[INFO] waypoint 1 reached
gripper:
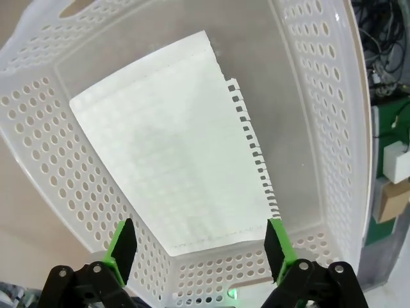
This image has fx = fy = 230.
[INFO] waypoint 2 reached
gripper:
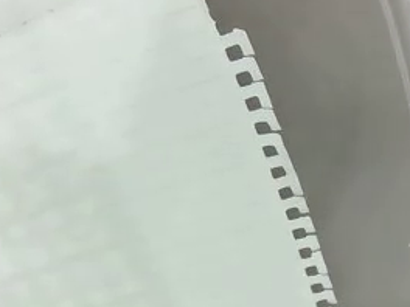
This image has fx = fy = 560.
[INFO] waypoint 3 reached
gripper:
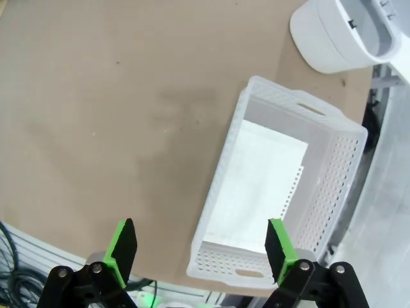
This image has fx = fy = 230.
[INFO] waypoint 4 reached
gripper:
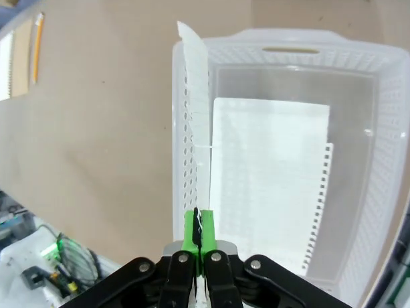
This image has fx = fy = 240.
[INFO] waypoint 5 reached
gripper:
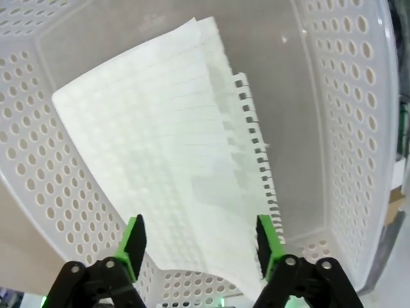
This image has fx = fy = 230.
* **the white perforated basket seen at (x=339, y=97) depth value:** 122 mm.
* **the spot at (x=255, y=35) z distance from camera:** 130 mm.
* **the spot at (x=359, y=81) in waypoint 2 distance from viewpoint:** 177 mm.
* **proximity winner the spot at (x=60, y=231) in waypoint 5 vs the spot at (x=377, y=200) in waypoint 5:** The spot at (x=377, y=200) in waypoint 5.
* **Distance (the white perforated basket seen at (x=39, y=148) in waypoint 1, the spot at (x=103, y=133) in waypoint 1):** 62 mm.
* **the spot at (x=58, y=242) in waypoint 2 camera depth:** 200 mm.
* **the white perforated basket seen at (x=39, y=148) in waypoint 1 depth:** 142 mm.
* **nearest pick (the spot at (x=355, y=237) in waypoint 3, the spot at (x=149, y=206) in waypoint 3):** The spot at (x=149, y=206) in waypoint 3.
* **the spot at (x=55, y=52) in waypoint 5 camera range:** 134 mm.
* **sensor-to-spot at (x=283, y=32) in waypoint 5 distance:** 129 mm.
